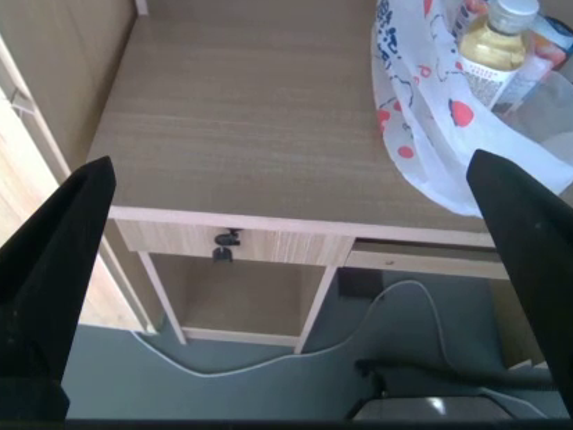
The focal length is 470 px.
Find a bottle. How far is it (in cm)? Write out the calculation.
Position in the image: (494, 42)
Edge pixels: (472, 25), (523, 60)
Apparent size = √((523 - 472)² + (60 - 25)²) = 62 px
Physical size ≈ 5.7 cm
Distance = focal length · physical size / apparent size = 470 · 5.7 / 62 = 43.2 cm
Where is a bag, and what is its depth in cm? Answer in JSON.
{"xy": [439, 125], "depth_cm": 45.7}
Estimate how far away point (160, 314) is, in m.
1.06
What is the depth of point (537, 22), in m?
0.43
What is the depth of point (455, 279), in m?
1.18
